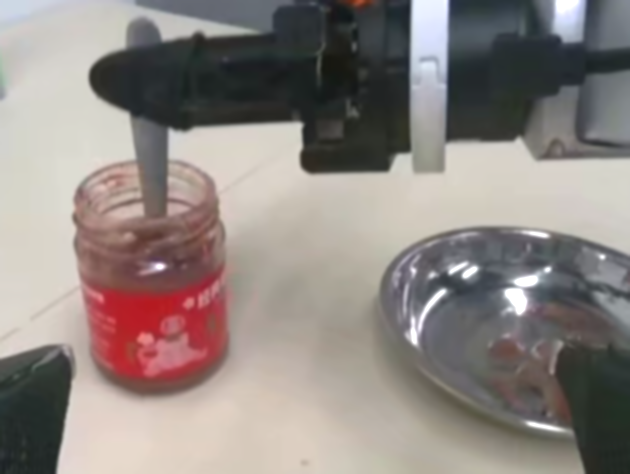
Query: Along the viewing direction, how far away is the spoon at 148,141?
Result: 24.3 cm
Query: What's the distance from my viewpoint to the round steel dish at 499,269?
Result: 34.0 cm
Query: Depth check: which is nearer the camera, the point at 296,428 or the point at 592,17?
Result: the point at 592,17
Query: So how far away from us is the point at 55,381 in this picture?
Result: 9.1 cm
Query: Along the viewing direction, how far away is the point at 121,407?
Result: 26.5 cm
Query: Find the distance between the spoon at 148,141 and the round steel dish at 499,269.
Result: 18.0 cm
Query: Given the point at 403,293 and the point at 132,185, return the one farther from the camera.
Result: the point at 403,293
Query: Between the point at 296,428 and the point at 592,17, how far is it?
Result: 16.7 cm
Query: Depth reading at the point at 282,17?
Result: 20.0 cm
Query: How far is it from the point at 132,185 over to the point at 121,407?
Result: 8.6 cm
